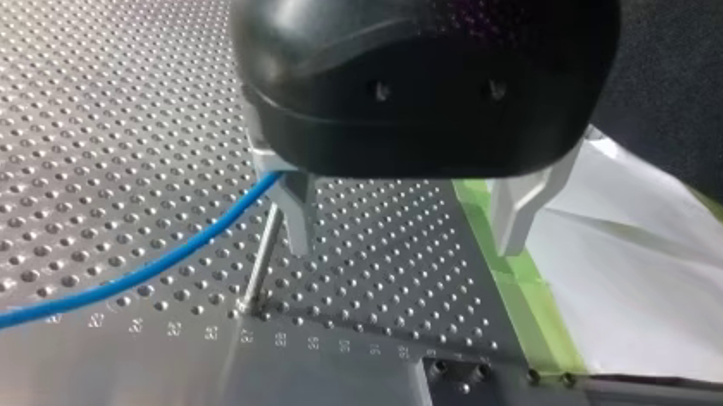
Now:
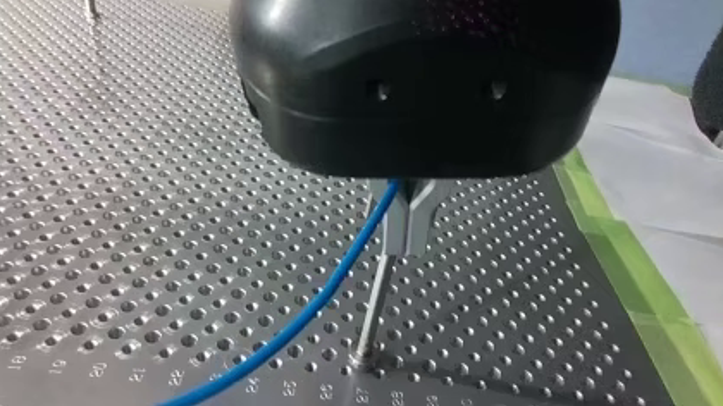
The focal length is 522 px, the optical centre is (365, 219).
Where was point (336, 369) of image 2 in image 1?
[223, 312]
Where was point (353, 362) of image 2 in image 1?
[240, 306]
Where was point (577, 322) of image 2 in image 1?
[447, 278]
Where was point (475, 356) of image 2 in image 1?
[356, 304]
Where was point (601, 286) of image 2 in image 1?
[471, 248]
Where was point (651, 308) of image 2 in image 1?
[511, 269]
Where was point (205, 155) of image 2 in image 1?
[94, 101]
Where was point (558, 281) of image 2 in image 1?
[435, 242]
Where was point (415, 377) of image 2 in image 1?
[299, 321]
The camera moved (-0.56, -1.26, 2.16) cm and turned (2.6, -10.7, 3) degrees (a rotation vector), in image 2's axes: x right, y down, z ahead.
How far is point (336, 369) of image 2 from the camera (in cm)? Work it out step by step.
Same point in image 1: (223, 312)
Lens distortion: small
Corrected for the turn = (223, 312) rotated by (-2.6, 10.7, -3) degrees = (328, 338)
Shift in y = 338 - 369 = -31 px
Pixels from centre = 338 - 219 = 119 px
Depth = (focal length · move down - pixels from centre · move ahead) / shift = (522 · (-1.26) - 119 · 2.16) / (-31) = (-657.72 - 257.04) / (-31) = -914.76 / (-31) = 29.5 cm
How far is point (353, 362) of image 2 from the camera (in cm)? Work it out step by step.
Same point in image 1: (240, 306)
Lens distortion: small
Corrected for the turn = (240, 306) rotated by (-2.6, 10.7, -3) degrees = (344, 332)
Shift in y = 332 - 362 = -30 px
Pixels from centre = 332 - 219 = 113 px
Depth = (focal length · move down - pixels from centre · move ahead) / shift = (522 · (-1.26) - 113 · 2.16) / (-30) = (-657.72 - 244.08) / (-30) = -901.8 / (-30) = 30.1 cm
